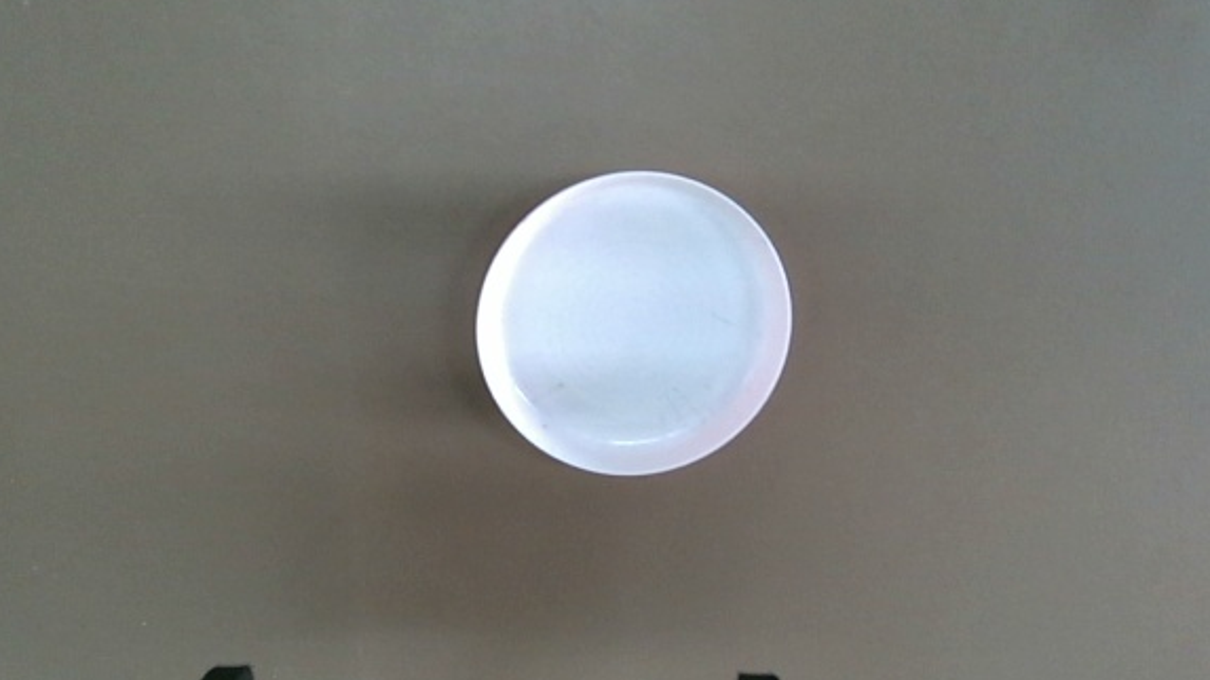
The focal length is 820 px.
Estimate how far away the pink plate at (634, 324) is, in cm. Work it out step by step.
Physical size ≈ 18.5 cm
Edge pixels: (522, 435), (746, 211)
Apparent size = √((746 − 522)² + (435 − 211)²) = 317 px
Distance = focal length × physical size / apparent size = 820 × 18.5 / 317 = 47.9 cm
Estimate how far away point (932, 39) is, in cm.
44.8
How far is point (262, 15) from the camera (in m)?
0.43
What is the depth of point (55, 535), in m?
0.53
